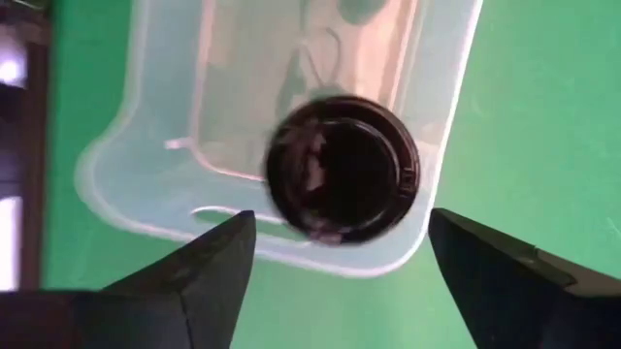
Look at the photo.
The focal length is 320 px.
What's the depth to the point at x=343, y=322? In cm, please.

Approximately 21.2 centimetres

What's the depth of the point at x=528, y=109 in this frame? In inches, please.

Approximately 7.1 inches

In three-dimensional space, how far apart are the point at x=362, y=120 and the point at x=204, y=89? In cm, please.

Approximately 13.9 centimetres

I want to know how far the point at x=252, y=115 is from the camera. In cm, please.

Approximately 19.1 centimetres

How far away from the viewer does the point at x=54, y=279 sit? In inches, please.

Approximately 8.8 inches

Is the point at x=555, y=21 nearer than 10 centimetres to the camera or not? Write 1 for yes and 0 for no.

0

